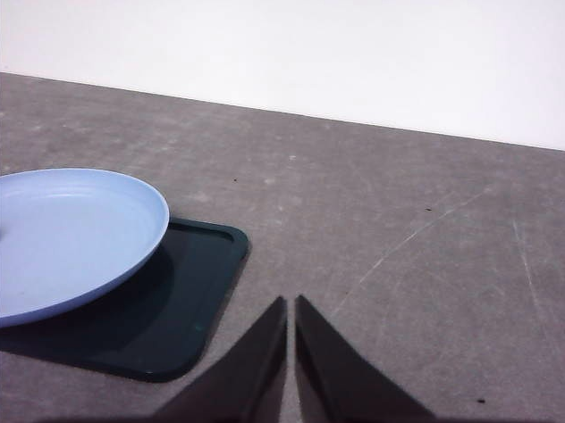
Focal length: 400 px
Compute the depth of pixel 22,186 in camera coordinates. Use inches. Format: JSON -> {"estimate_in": 14.8}
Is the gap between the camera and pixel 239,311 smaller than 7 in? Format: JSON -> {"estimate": false}
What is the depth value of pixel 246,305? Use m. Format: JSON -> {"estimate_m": 0.303}
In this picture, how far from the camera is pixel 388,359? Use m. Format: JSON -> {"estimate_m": 0.271}
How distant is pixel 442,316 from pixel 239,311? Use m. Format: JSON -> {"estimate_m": 0.156}
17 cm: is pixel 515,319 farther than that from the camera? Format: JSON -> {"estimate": true}
